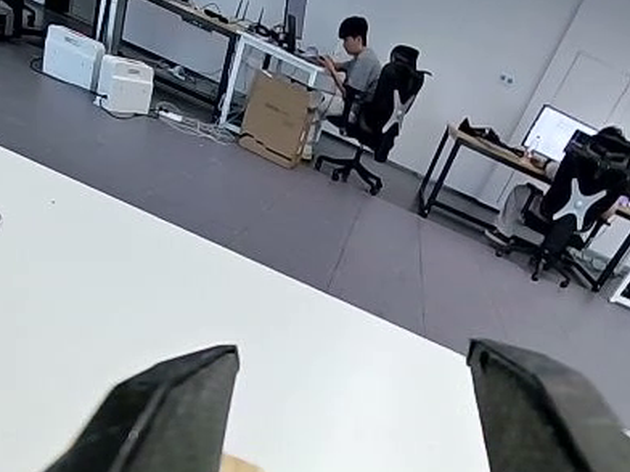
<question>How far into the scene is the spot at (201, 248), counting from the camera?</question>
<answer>400 millimetres</answer>
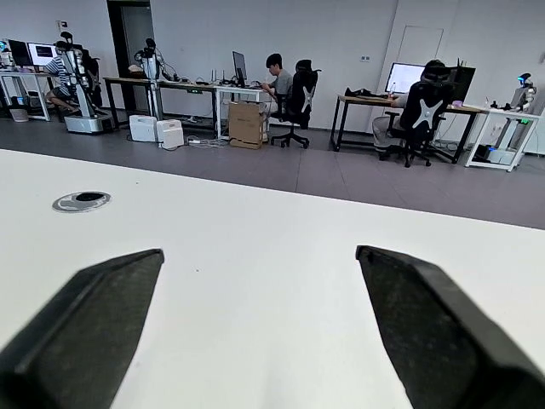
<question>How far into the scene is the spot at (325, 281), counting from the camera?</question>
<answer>210 millimetres</answer>
